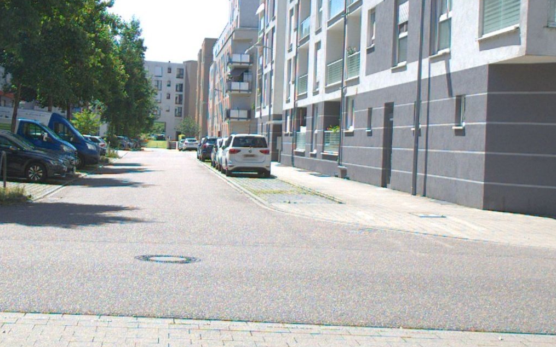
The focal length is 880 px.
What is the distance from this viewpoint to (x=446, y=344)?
6.90 m

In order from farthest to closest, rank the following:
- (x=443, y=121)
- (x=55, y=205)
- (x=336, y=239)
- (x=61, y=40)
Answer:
(x=61, y=40), (x=443, y=121), (x=55, y=205), (x=336, y=239)

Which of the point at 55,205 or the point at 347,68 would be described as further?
the point at 347,68

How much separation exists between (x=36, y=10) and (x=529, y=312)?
49.9ft

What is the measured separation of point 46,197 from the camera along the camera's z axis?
22.1 meters

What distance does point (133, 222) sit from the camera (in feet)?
50.2

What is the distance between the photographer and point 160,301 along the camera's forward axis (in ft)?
25.7

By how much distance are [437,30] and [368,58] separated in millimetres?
7628

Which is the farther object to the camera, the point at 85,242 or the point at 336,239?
the point at 336,239

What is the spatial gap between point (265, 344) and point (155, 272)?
2.84 metres

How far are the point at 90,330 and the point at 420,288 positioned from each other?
12.5 ft

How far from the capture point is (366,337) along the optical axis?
6958 millimetres

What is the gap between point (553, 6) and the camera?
60.2 ft

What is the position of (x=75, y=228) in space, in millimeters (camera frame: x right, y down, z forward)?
(-3198, 829, 13790)

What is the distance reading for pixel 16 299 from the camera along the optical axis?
7574 millimetres

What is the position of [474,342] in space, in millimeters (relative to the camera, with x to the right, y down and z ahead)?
(1517, 1249, 7072)

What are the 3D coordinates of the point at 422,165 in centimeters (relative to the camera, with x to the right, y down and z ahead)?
(400, -23, 2511)

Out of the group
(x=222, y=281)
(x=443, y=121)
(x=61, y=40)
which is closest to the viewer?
(x=222, y=281)

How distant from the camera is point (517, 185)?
19829 mm

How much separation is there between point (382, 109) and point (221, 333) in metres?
23.4

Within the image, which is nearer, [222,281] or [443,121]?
[222,281]

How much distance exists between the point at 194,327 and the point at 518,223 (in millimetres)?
11706

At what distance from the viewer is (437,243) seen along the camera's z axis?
44.8ft
